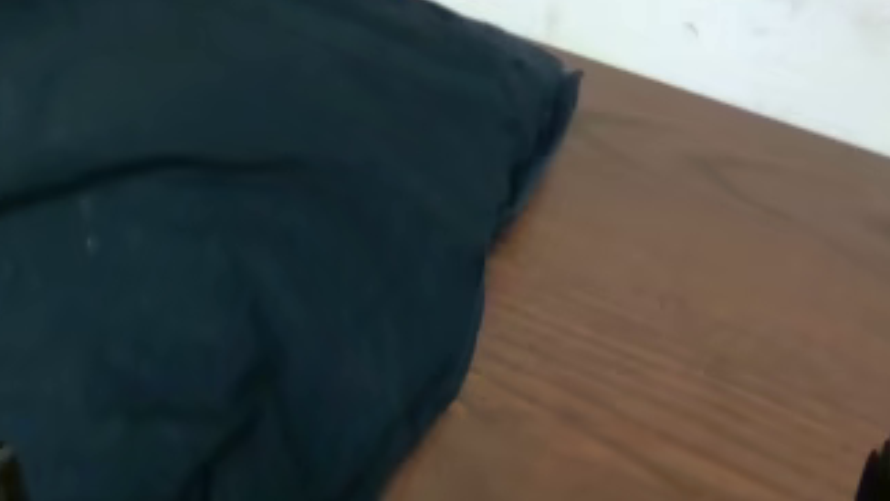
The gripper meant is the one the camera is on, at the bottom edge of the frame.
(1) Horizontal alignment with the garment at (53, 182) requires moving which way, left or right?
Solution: left
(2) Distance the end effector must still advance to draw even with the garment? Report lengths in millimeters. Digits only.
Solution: 155
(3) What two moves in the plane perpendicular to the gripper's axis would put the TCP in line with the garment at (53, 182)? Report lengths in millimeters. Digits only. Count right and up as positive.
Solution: -113, -43
